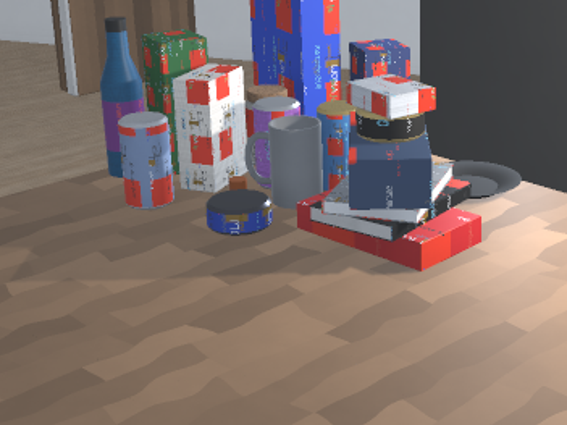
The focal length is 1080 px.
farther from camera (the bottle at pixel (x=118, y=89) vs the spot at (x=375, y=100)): the bottle at pixel (x=118, y=89)
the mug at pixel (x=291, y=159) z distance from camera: 4.7 feet
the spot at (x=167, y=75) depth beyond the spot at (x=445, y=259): 0.9 feet
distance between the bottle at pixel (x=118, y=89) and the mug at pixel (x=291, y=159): 1.0 feet
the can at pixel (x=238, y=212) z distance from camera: 4.5 feet
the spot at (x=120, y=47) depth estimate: 5.1 feet
